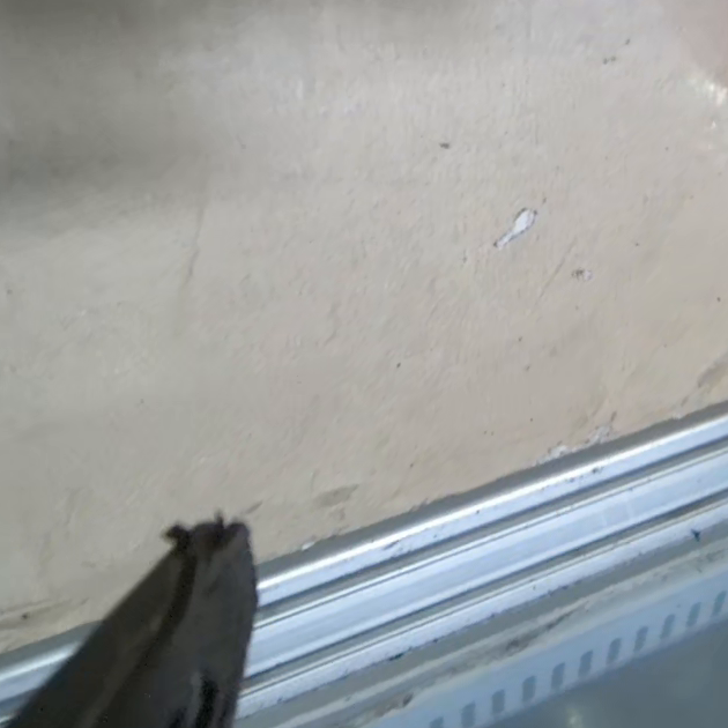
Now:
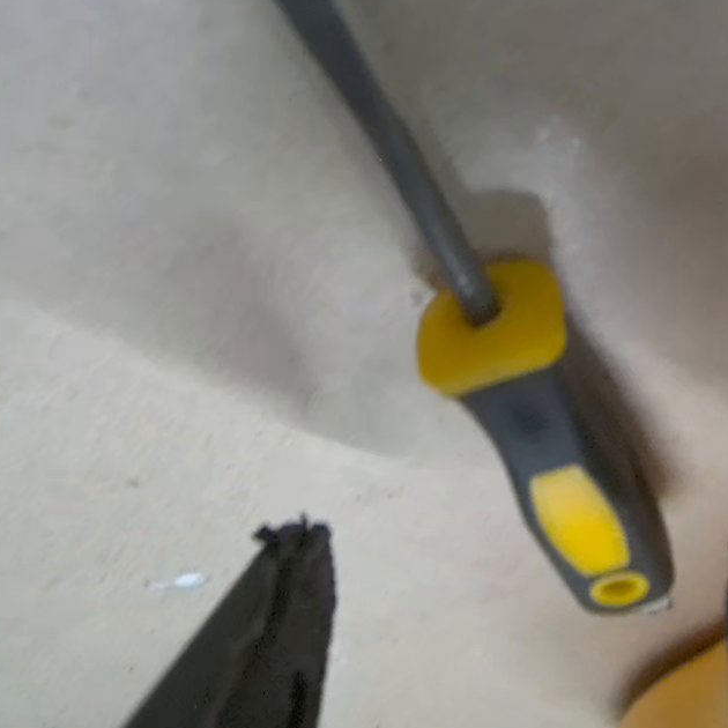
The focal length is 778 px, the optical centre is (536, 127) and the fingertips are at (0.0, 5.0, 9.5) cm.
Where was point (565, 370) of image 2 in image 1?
out of view
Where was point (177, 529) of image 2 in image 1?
[493, 175]
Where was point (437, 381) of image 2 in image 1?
out of view
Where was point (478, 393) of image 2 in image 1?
out of view
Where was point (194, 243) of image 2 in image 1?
out of view
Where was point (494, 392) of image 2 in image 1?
out of view
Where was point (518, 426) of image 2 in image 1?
out of view
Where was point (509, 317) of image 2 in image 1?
out of view
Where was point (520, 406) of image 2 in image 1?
out of view
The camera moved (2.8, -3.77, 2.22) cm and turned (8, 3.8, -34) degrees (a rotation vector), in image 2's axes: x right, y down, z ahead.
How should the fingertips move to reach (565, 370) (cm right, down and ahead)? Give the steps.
Same point in image 1: out of view, so can't triangulate
Estimated depth ~ 8.7 cm
Right of the camera = (x - centre x) * depth / focal length = (565 - 536) * 8.7 / 778 = 0.3 cm
Down from the camera = (y - centre y) * depth / focal length = (370 - 127) * 8.7 / 778 = 2.7 cm
From the fingertips = (right, down, depth) - fingertips = (0.3, 2.7, 8.7) - (0.0, 5.0, 9.5) = (0.3, -2.3, -0.8) cm
Would closing now pinch that exact spot? no
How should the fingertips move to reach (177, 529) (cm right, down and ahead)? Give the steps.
Same point in image 1: (493, 175)
Lens distortion: small
Without the rotation = (493, 175) rotated by (-8, -3.8, 34) degrees = (391, 232)
Parallax in y = 232 - 529 = -297 px
Pixels from centre = 232 - 127 = 105 px
Depth = (focal length * move down - pixels from centre * move ahead) / parallax = (778 * (-3.77) - 105 * 2.22) / (-297) = (-2933.06 - 233.1) / (-297) = -3166.16 / (-297) = 10.7 cm
Right of the camera ~ -4.9 cm
Down from the camera ~ 5.1 cm
From the fingertips = (right, down, depth) - fingertips = (-4.9, 5.1, 10.7) - (0.0, 5.0, 9.5) = (-4.9, 0.1, 1.2) cm
Would closing now pinch that exact spot? maybe
